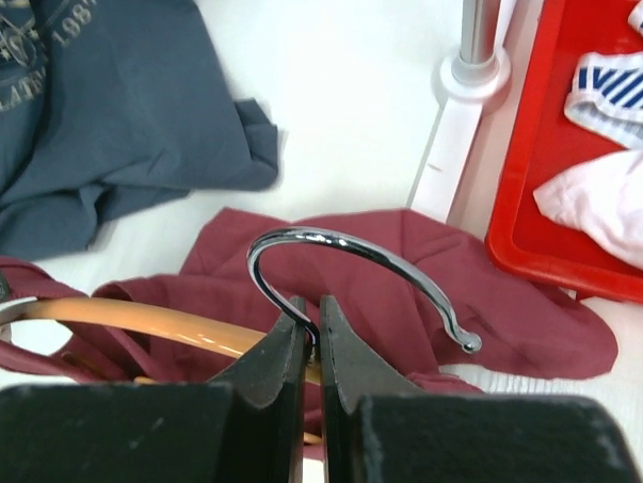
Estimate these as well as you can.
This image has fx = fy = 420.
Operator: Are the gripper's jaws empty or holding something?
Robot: Holding something
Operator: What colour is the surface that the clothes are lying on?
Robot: The clothes are lying on a white surface.
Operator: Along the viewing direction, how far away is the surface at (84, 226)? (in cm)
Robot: 38.3 cm.
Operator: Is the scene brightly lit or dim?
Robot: The scene is brightly lit.
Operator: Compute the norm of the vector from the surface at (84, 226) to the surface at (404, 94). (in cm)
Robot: 31.4 cm.
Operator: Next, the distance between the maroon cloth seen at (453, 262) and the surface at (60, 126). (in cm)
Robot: 39.2 cm.
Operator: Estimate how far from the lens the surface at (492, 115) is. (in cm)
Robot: 34.7 cm.
